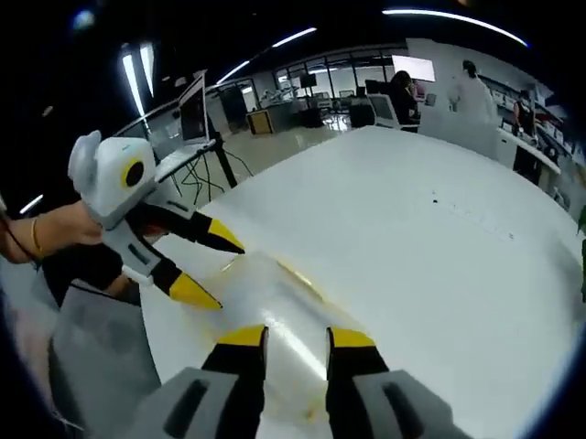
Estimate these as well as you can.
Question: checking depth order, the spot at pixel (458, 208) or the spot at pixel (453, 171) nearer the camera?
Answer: The spot at pixel (458, 208).

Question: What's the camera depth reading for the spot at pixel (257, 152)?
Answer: About 319.4 cm.

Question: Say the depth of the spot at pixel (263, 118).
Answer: About 390.8 cm.

